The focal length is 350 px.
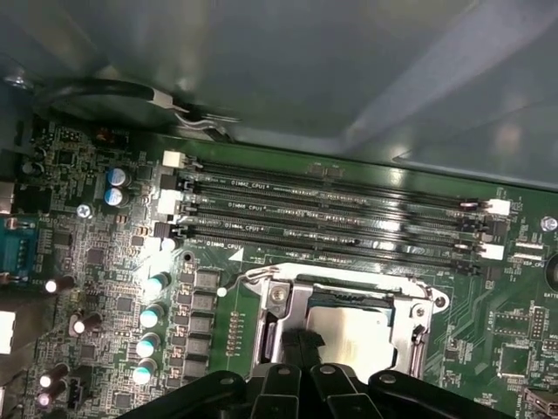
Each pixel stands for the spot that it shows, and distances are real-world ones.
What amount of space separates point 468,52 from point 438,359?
0.16 metres

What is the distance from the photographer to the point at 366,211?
168 mm

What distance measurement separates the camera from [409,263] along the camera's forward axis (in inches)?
6.70

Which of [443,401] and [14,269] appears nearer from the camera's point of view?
[443,401]

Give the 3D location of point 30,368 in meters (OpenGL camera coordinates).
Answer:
(-0.115, -0.073, -0.160)

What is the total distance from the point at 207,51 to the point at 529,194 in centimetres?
17.6

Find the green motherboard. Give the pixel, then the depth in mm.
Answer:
(105, 262), 162 mm

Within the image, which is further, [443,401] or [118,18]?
[443,401]

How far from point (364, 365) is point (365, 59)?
0.461 feet

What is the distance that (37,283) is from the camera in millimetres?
160

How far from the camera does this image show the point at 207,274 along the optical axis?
161 mm

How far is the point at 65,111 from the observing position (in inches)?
4.83

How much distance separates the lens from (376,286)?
0.17m

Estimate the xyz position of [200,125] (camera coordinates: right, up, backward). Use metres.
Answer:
(-0.032, 0.037, -0.145)

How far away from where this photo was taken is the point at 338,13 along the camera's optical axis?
0.202 ft

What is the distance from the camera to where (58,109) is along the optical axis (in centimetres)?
11.8

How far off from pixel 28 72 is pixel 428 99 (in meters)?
0.12

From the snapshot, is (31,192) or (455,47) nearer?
(455,47)

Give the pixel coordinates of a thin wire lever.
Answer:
(247, 278)
